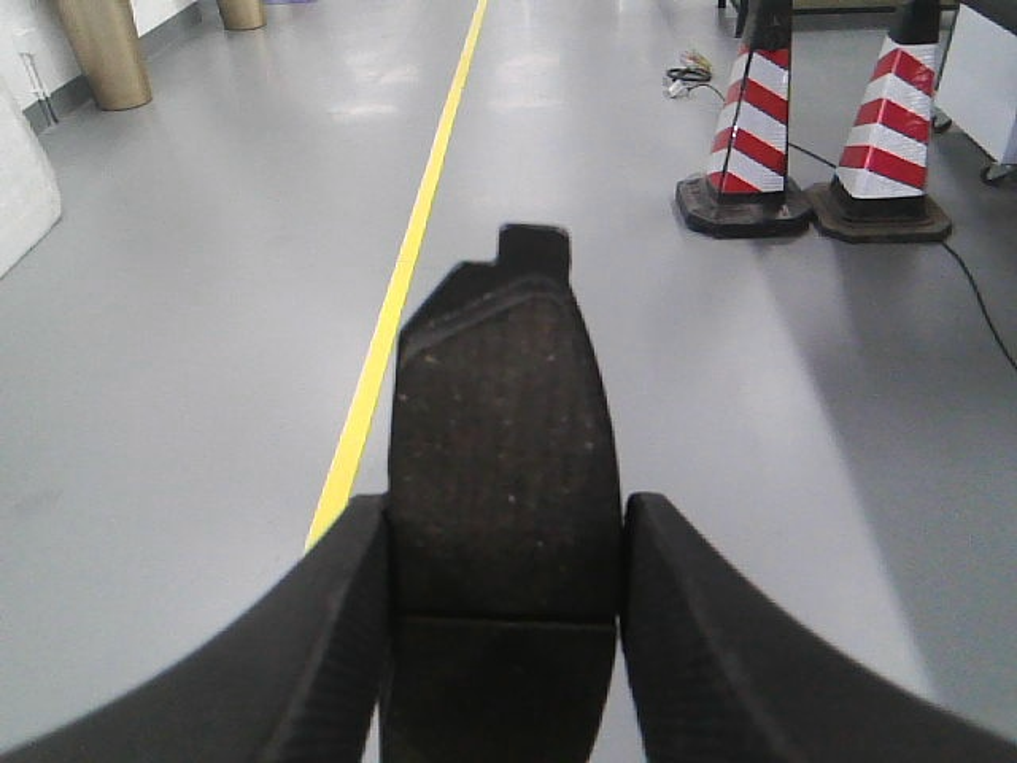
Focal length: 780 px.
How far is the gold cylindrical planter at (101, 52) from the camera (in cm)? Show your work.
True size ~ 24.6 cm
Edge pixels: (77, 58), (137, 44)
Apparent size = sqrt((137 - 77)**2 + (58 - 44)**2) = 62 px
Distance from the camera = focal length * true size / apparent size = 780 * 24.6 / 62 = 309.5 cm
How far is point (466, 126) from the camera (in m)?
3.114
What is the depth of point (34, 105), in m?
3.185
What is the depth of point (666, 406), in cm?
170.0
